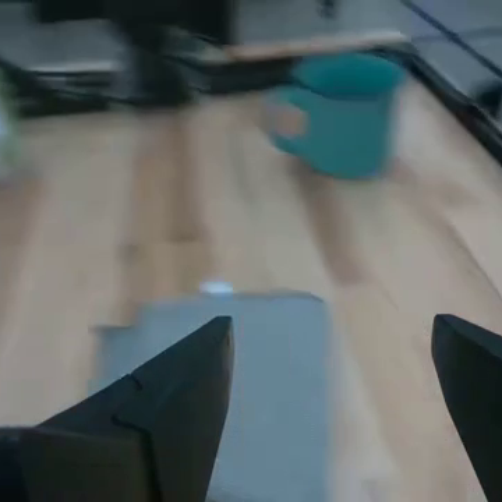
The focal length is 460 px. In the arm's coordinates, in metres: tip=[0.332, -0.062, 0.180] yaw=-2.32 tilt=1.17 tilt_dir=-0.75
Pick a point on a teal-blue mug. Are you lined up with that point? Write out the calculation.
Teal-blue mug: at (340, 110)
Going straight down, the gripper lands: below the image
Offset right in the image ≈ 0.038 m
Offset up in the image ≈ 0.335 m
Image right, in the arm's axes = (cos(yaw), sin(yaw)) = (cos(-2.32), sin(-2.32)) = (-0.681, -0.732)
Image up, in the arm's axes = (-sin(yaw), cos(yaw)) = (0.732, -0.681)
Move = offset right × image right + offset up × image up = 0.038 × (-0.681, -0.732) + 0.335 × (0.732, -0.681) = (0.219, -0.256) m
Goal = tip + move = (0.332, -0.062) + (0.219, -0.256) = (0.551, -0.318) m
Distance to move = √(0.219² + (-0.256)²) = 0.337 m
Lined up (within 0.02 m)? 0.337 ≥ 0.02, so no
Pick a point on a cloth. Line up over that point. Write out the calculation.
Cloth: at (278, 384)
Going straight down, the gripper lands: below the image
Offset right in the image ≈ -0.016 m
Offset up in the image ≈ 0.090 m
Image right, in the arm's axes = (cos(yaw), sin(yaw)) = (cos(-2.32), sin(-2.32)) = (-0.681, -0.732)
Image up, in the arm's axes = (-sin(yaw), cos(yaw)) = (0.732, -0.681)
Move = offset right × image right + offset up × image up = -0.016 × (-0.681, -0.732) + 0.090 × (0.732, -0.681) = (0.077, -0.050) m
Goal = tip + move = (0.332, -0.062) + (0.077, -0.050) = (0.409, -0.112) m
Distance to move = √(0.077² + (-0.050)²) = 0.092 m
Lined up already (within 0.02 m)? 0.092 ≥ 0.02, so no
